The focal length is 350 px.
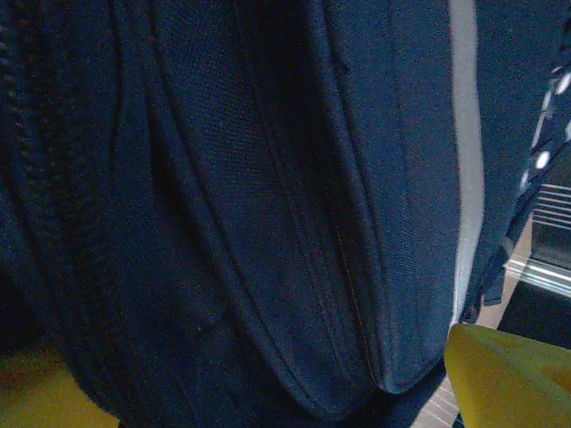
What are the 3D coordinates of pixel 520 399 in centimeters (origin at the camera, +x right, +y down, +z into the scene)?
(4.2, 3.4, 6.2)

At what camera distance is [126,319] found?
67 millimetres

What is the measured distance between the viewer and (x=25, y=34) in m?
0.05

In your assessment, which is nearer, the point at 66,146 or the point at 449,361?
the point at 66,146

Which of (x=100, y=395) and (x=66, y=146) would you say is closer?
(x=66, y=146)

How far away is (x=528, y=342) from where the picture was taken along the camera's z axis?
76mm

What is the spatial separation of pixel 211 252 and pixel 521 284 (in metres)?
0.86

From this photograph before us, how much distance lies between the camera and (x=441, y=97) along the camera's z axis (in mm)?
105

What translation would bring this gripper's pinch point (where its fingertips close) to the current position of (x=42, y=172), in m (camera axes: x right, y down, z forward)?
(-0.038, -0.041, -0.041)

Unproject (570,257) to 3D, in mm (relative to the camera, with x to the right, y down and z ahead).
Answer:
(547, 84, 659)

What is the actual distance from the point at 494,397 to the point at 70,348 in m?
0.08

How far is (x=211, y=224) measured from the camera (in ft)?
0.26

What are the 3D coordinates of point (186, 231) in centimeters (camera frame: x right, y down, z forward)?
(-2.2, 0.4, 7.8)

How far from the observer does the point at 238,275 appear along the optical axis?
0.09 metres

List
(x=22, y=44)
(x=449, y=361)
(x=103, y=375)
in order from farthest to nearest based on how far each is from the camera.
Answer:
(x=449, y=361)
(x=103, y=375)
(x=22, y=44)

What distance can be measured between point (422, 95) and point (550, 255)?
2.563ft

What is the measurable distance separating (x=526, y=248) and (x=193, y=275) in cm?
78.7

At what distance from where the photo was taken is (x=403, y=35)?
86 millimetres

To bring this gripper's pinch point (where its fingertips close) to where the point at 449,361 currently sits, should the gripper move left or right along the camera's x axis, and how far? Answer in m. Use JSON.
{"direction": "right", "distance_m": 0.041}

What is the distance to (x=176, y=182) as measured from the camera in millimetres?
72

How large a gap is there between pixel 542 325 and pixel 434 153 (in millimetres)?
783

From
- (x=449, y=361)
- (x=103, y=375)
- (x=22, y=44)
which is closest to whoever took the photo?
(x=22, y=44)

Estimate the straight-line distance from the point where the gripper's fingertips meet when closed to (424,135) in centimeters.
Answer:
7.1

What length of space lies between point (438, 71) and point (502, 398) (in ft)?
0.28

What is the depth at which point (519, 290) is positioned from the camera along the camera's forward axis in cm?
73.9

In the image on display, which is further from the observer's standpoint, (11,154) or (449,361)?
(449,361)
